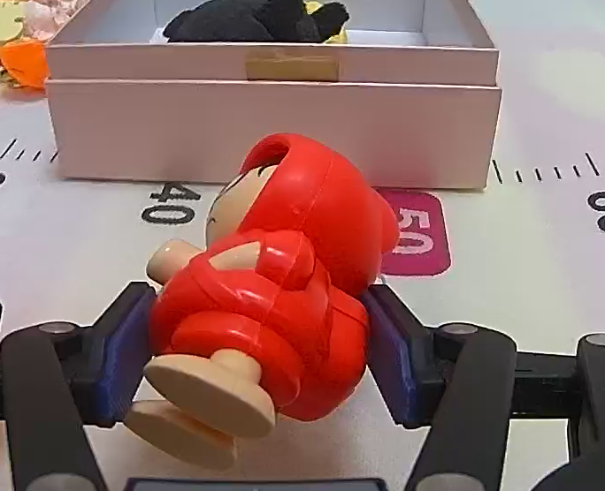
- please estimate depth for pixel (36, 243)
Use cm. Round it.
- 26 cm
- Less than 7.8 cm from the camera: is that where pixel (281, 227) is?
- No
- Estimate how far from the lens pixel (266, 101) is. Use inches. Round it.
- 10 in
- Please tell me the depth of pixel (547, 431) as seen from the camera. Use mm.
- 182 mm
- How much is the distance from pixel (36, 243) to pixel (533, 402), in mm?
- 222 mm
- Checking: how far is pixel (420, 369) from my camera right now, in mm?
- 101 mm
